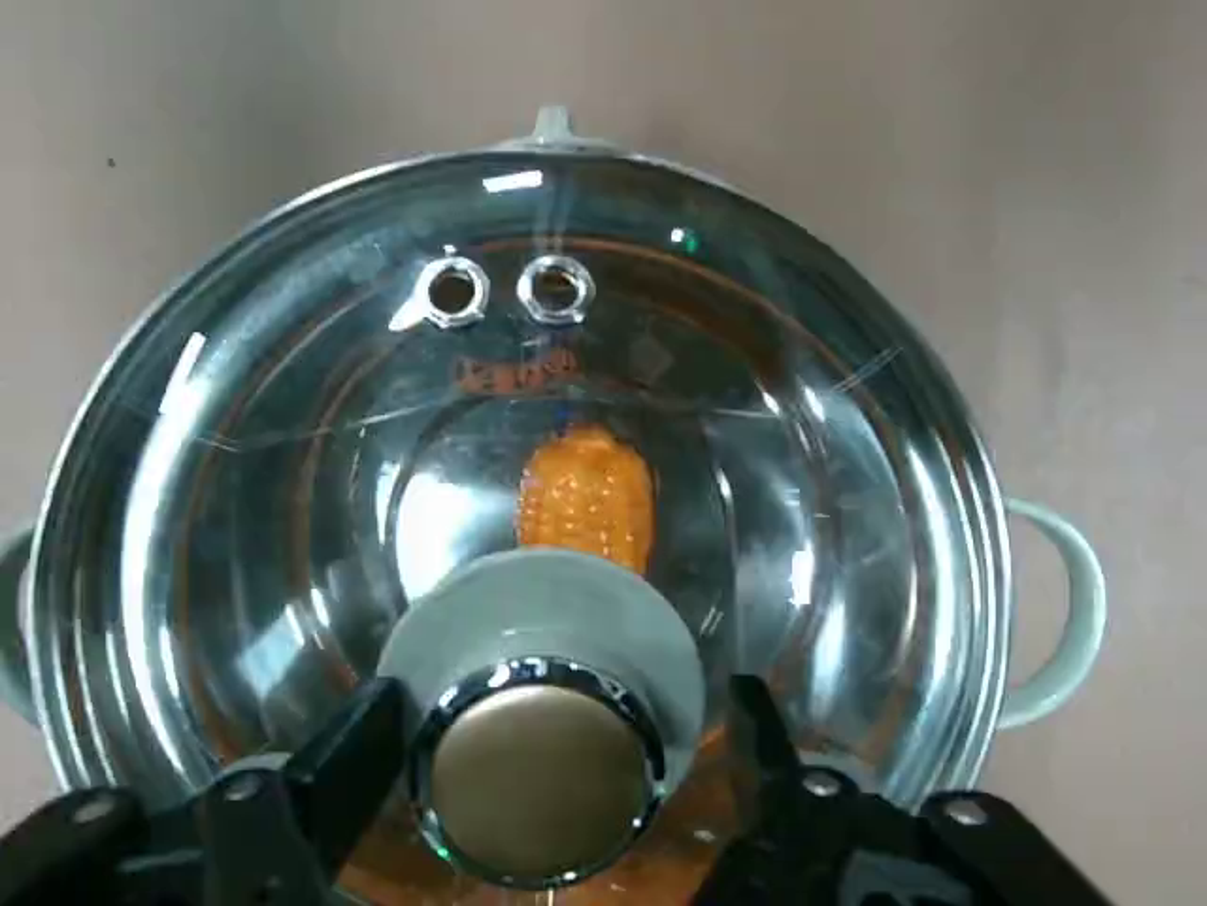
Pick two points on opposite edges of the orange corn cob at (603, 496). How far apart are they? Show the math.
True size ≈ 3.8 cm
Opposite edges: (523, 477), (651, 508)
Size in the image = √((651 - 523)² + (508 - 477)²) = 132 px
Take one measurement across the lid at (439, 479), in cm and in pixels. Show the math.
True size ≈ 23.0 cm
Opposite edges: (89, 397), (1002, 612)
Size in the image = √((1002 - 89)² + (612 - 397)²) = 938 px
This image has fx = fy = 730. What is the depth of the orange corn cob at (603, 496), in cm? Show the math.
Depth = focal length · true size / size in the image = 730 · 3.8 / 132 = 21.0 cm
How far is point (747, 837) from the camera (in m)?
0.088
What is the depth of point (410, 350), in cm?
19.7
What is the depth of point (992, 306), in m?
0.312
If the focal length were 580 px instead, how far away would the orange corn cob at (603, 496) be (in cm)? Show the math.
Depth = focal length · true size / size in the image = 580 · 3.8 / 132 = 16.7 cm
